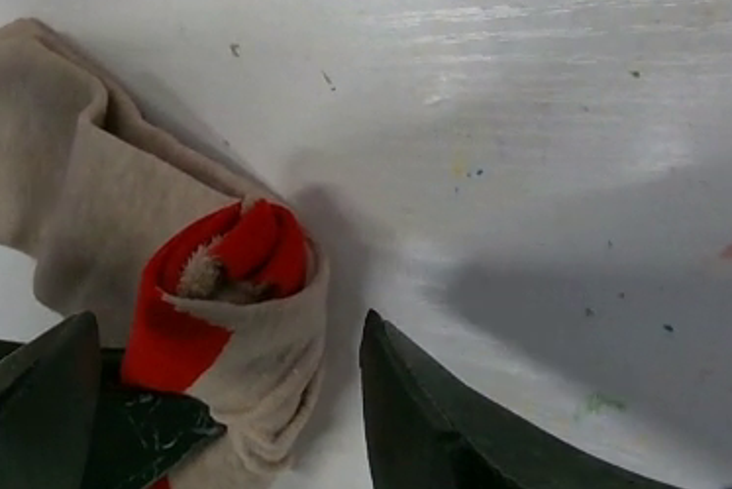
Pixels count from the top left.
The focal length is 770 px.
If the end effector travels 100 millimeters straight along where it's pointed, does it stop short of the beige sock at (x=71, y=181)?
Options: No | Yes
No
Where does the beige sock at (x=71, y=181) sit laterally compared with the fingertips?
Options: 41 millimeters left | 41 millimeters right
41 millimeters left
